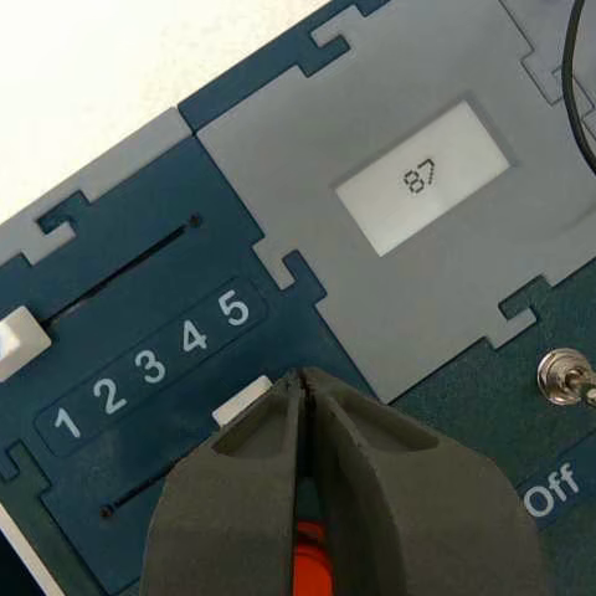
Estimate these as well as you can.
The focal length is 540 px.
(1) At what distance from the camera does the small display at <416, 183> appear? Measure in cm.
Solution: 16.1cm.
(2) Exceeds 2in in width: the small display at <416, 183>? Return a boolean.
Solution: False
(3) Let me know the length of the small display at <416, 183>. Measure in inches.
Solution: 1.9in.
